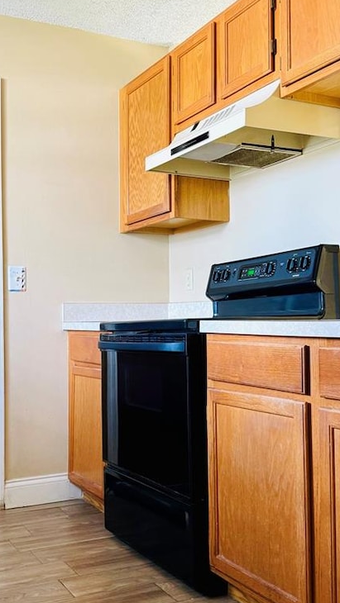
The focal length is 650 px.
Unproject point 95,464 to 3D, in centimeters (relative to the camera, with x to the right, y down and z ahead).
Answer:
(-34, 74, 291)

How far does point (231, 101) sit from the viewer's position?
2.59 metres

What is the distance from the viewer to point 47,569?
7.55 ft

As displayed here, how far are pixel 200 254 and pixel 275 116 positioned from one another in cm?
119

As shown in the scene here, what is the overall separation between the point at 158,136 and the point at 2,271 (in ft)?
3.31

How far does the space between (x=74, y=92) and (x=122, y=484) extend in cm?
204

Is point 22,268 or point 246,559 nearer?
point 246,559

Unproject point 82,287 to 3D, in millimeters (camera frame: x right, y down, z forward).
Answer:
(-464, -72, 3402)

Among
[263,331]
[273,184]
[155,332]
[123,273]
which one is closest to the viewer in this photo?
[263,331]

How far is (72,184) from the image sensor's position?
3387 mm

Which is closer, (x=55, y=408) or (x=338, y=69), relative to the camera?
(x=338, y=69)

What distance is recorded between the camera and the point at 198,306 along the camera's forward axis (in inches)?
134

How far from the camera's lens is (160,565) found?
2.27 meters

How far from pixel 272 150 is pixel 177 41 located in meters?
1.34

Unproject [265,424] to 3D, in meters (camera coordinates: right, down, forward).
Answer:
(0.26, 0.35, 1.82)

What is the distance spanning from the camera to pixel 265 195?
9.59 ft

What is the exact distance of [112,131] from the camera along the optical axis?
3.52 m

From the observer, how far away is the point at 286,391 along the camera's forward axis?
1.73 metres

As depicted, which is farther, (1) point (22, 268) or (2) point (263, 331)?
(1) point (22, 268)

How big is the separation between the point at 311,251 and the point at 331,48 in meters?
0.71

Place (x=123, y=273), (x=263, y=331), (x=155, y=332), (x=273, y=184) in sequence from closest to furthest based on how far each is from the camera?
(x=263, y=331) → (x=155, y=332) → (x=273, y=184) → (x=123, y=273)

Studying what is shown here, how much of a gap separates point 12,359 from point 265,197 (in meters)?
1.44

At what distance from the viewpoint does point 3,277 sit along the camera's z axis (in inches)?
124
